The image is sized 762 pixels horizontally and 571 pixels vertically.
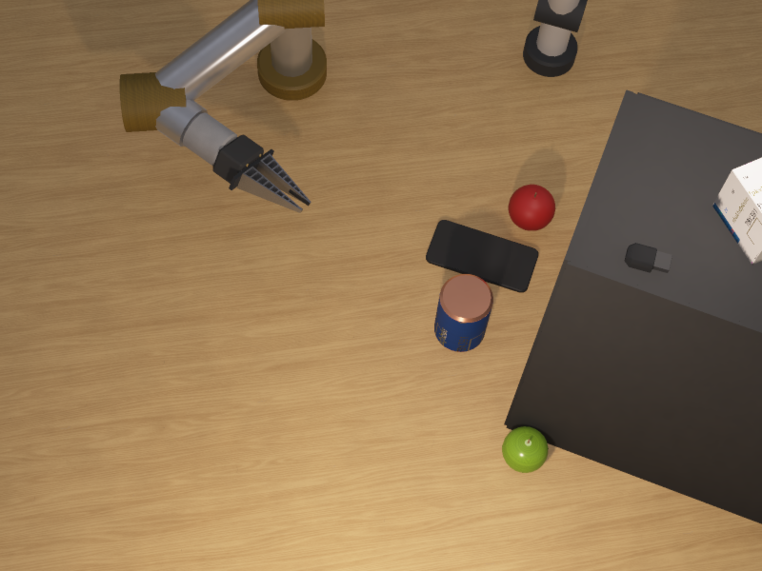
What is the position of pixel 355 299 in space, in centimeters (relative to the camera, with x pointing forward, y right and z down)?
(179.9, -3.7, 2.0)

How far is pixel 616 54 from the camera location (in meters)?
2.01

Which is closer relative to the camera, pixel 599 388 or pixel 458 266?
pixel 599 388

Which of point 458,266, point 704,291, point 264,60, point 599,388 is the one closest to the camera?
point 704,291

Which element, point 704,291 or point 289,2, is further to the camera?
point 289,2

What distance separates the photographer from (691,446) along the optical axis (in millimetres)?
1541

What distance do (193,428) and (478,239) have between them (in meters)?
0.51

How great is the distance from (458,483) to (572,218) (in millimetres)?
459

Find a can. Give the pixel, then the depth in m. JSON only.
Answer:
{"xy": [463, 312], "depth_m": 1.674}

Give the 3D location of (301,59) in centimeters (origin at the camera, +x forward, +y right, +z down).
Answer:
(189.5, -12.2, -34.8)

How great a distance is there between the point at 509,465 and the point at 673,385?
0.33 meters

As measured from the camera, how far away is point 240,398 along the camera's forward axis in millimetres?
1724

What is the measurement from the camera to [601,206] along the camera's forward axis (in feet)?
4.28

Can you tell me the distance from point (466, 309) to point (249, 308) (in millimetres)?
327

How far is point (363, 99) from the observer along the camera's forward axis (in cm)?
195.6

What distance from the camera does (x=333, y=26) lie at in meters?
2.02

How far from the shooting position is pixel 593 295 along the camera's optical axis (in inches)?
51.49

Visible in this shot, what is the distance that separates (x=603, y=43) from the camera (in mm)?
2023
